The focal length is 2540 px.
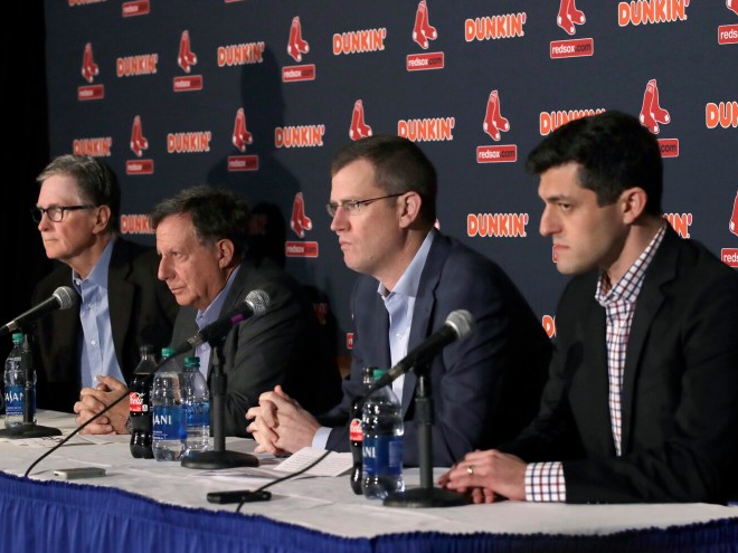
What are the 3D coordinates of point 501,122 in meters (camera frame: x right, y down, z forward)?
(0.50, -0.58, 9.58)

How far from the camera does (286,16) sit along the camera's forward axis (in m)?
11.3

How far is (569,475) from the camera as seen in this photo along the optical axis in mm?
5066

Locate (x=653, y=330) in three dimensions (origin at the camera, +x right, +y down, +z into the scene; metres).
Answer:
(0.62, 0.12, 5.53)

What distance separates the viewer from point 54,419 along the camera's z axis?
8267 mm

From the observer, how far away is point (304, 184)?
36.5ft

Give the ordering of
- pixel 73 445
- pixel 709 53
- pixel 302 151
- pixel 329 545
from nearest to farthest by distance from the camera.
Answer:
1. pixel 329 545
2. pixel 73 445
3. pixel 709 53
4. pixel 302 151

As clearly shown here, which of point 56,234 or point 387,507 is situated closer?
point 387,507

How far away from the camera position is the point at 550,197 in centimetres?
577

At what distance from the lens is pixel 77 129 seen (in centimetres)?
1338

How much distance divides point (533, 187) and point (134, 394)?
3093 millimetres

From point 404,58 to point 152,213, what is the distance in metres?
1.85

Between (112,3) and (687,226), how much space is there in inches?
206

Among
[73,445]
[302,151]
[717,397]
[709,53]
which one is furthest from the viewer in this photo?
[302,151]

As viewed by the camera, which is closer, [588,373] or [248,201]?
[588,373]

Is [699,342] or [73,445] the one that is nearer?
[699,342]

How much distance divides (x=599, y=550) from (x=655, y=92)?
427cm

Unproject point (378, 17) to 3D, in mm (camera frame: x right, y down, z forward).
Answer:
(39, -1071, 10492)

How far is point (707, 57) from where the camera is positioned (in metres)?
8.38

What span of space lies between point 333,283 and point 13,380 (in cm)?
285

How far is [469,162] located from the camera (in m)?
9.79

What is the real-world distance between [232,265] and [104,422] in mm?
1348

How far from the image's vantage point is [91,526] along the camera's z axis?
219 inches
